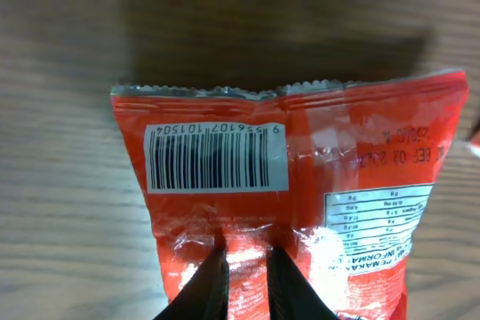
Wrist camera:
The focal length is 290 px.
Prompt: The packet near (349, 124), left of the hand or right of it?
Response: right

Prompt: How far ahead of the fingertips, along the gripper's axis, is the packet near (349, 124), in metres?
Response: 0.012 m

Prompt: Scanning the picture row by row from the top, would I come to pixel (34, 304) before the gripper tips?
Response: no

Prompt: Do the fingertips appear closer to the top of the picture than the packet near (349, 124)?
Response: no

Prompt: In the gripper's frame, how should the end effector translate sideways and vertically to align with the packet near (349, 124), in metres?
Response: right: 0.032 m, then up: 0.043 m

